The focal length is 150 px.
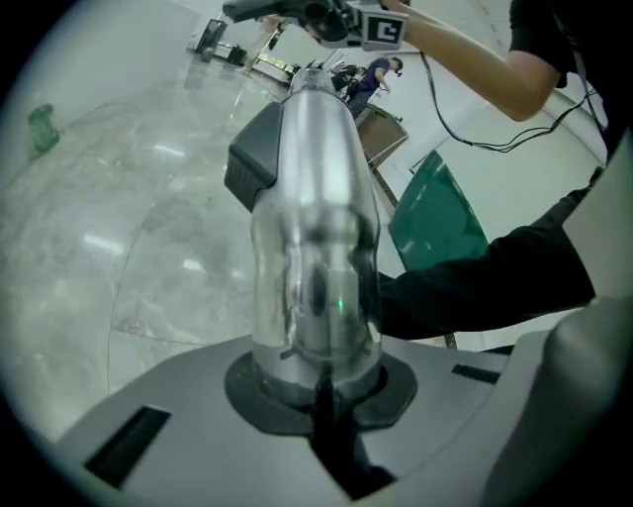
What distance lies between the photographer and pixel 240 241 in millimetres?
358

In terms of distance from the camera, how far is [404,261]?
101.4 centimetres

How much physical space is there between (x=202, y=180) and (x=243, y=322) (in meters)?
0.412

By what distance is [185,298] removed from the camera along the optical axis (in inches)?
8.94

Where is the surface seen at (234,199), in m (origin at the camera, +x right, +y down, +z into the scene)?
(-0.240, -0.154, 0.402)

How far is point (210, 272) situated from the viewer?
27.9cm

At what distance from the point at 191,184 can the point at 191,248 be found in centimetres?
20.5

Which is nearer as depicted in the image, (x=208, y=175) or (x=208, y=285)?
(x=208, y=285)

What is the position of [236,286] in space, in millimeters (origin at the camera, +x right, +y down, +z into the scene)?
(-173, 79, 302)

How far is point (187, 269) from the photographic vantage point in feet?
0.823

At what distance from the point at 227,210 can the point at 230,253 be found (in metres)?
0.135

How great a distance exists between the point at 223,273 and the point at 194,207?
19.4 centimetres

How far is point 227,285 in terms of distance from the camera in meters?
0.291

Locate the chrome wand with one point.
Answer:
(314, 228)

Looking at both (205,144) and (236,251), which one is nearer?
(236,251)

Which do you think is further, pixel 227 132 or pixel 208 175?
pixel 227 132

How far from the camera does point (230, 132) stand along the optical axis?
54.4cm

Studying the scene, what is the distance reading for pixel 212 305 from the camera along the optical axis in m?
0.254
